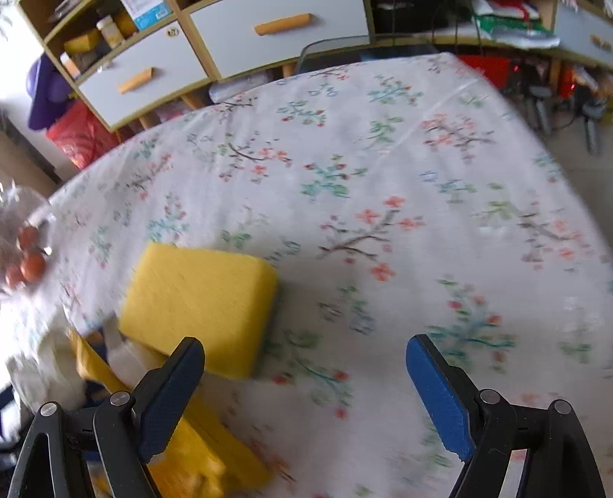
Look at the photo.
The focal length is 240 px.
front-most of the point at (440, 400), the point at (253, 156) ... The point at (440, 400).
the point at (347, 190) / the point at (461, 261) distance ... 7.3 cm.
depth at the point at (372, 52) ... 48.3 cm.
the point at (260, 112) z-depth ... 20.6 cm.
